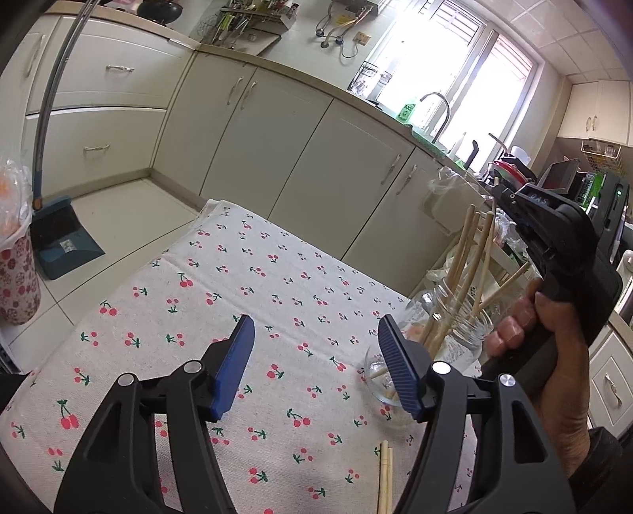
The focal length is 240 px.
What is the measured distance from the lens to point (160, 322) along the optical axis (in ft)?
0.49

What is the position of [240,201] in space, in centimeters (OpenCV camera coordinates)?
(-33.9, -25.2, 105.9)

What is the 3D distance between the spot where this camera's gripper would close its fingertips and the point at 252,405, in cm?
7.9

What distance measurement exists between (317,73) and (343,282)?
1.45 m

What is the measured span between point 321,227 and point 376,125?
482 mm

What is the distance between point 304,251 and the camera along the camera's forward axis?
1.184 ft

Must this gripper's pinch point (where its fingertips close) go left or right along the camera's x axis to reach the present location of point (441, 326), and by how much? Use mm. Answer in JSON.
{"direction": "right", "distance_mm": 97}

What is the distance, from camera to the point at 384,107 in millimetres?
1299

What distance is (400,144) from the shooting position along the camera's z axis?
839mm

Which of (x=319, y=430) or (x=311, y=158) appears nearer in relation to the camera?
(x=319, y=430)

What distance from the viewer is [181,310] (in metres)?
0.17

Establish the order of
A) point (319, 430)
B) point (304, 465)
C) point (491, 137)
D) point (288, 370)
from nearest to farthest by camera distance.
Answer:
point (304, 465)
point (319, 430)
point (288, 370)
point (491, 137)

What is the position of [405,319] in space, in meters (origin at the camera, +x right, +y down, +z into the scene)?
(0.079, 0.054, 0.196)

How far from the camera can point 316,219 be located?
1032 millimetres

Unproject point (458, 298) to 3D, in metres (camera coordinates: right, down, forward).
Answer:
(0.109, 0.031, 0.160)

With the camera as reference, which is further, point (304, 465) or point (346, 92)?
point (346, 92)

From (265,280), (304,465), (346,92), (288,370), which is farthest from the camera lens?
(346,92)

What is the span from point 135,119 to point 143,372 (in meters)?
1.16

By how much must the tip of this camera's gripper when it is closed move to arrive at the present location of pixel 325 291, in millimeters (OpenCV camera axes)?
(13, 9, 176)

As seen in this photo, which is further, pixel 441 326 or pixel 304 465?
pixel 441 326

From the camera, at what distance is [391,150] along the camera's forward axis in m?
0.86

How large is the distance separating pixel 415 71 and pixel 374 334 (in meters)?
1.72

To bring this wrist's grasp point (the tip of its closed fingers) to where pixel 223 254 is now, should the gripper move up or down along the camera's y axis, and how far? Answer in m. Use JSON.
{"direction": "up", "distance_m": 0.038}

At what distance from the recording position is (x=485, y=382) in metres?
0.06

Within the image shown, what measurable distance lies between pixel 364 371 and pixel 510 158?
1504mm

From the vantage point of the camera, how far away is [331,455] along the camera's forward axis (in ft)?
0.43

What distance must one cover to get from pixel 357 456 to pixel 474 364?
1.065ft
